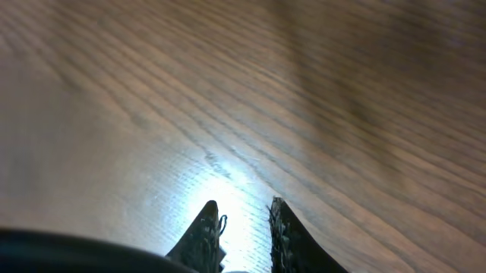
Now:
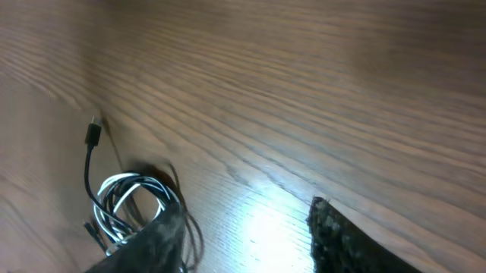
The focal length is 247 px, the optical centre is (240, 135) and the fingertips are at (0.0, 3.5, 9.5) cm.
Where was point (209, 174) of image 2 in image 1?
[183, 160]
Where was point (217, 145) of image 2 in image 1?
[198, 127]
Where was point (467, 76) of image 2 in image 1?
out of view
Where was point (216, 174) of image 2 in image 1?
[191, 160]
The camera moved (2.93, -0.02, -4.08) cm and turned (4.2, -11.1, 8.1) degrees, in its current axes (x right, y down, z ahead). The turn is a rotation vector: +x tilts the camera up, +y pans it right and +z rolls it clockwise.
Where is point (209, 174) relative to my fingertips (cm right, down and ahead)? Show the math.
Match in image 1: (183, 160)
Lens distortion: small
With the camera's turn undone = (183, 160) rotated by (-4.2, 11.1, -8.1) degrees = (237, 182)
Disparity in x = 237 - 209 = 28 px
Pixels from centre = 237 - 240 = -3 px
Depth = (focal length * move right - pixels from centre * move ahead) / disparity = (247 * 2.93 - (-3) * (-4.08)) / 28 = (723.71 - 12.24) / 28 = 711.47 / 28 = 25.4 cm
Right of the camera = (x - centre x) * depth / focal length = (209 - 240) * 25.4 / 247 = -3.2 cm
Down from the camera = (y - centre y) * depth / focal length = (174 - 135) * 25.4 / 247 = 4.0 cm
Offset = (right, down, depth) - fingertips = (-3.2, 4.0, 25.4) - (0.0, 3.5, 9.5) = (-3.2, 0.5, 15.9) cm
If I closed now, would that point be between the fingertips? no
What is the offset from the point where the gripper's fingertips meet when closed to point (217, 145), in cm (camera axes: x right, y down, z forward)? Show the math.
Match in image 1: (198, 127)
Lens distortion: small
With the camera's turn undone = (198, 127) rotated by (-4.2, 11.1, -8.1) degrees = (247, 148)
Disparity in x = 247 - 217 = 30 px
Pixels from centre = 247 - 240 = 7 px
Depth = (focal length * move right - pixels from centre * move ahead) / disparity = (247 * 2.93 - 7 * (-4.08)) / 30 = (723.71 - (-28.56)) / 30 = 752.27 / 30 = 25.1 cm
Right of the camera = (x - centre x) * depth / focal length = (217 - 240) * 25.1 / 247 = -2.3 cm
Down from the camera = (y - centre y) * depth / focal length = (145 - 135) * 25.1 / 247 = 1.0 cm
Offset = (right, down, depth) - fingertips = (-2.3, 1.0, 25.1) - (0.0, 3.5, 9.5) = (-2.3, -2.5, 15.6) cm
If I closed now, would that point be between the fingertips? no
